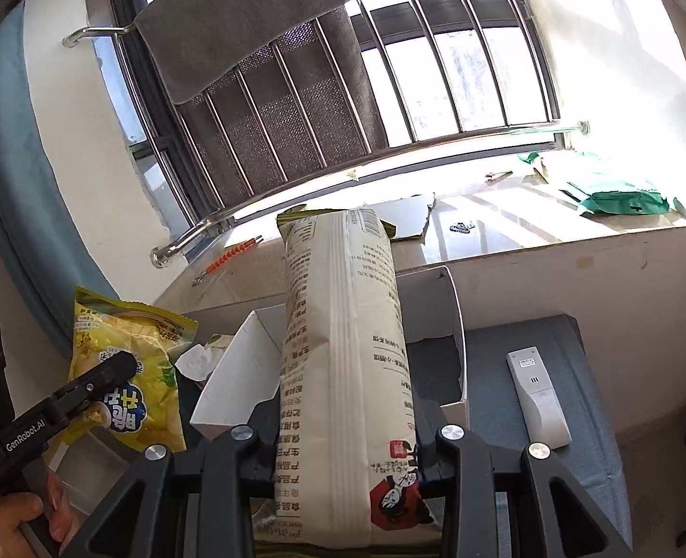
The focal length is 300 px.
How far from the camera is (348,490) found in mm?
57

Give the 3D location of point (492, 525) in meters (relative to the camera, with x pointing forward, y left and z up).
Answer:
(0.036, -0.029, -0.047)

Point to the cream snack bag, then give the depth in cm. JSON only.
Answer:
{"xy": [345, 353], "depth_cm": 8.3}

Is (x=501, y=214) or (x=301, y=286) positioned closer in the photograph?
(x=301, y=286)

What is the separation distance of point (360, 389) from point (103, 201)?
2.792 ft

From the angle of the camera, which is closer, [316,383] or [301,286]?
[316,383]

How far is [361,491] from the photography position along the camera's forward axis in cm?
5.7

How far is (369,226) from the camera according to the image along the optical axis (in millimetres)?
134

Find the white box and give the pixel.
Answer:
[456,315]

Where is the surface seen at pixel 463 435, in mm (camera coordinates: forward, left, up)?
(68, -33, -42)

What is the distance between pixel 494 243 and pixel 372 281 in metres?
0.33

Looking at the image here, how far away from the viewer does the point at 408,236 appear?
455 mm

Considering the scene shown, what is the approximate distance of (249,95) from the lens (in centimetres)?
69.1

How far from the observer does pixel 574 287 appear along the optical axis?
0.33m

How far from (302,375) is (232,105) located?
2.909 ft

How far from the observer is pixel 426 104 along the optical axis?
2.073ft

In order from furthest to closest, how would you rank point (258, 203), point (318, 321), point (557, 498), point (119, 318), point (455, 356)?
point (258, 203) → point (455, 356) → point (119, 318) → point (318, 321) → point (557, 498)

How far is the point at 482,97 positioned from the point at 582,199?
0.40 meters

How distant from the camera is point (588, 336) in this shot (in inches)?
14.32
